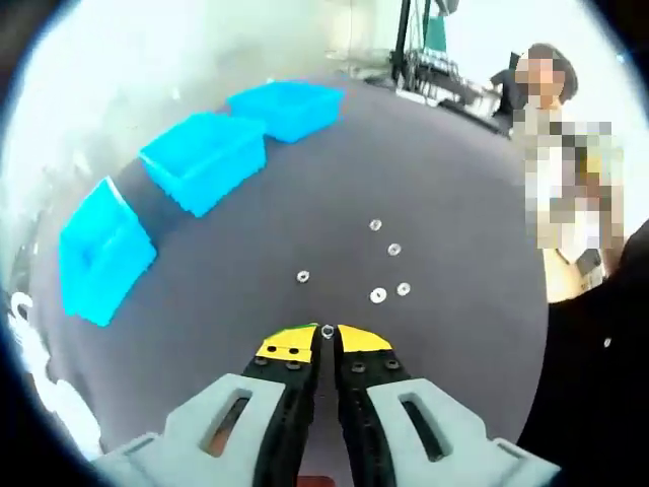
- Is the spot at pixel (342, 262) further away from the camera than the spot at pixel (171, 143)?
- no
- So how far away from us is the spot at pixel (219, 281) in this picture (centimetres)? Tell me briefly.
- About 15.5 centimetres from the camera.
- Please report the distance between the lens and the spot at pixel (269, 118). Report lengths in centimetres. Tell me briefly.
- Roughly 26.3 centimetres from the viewpoint.
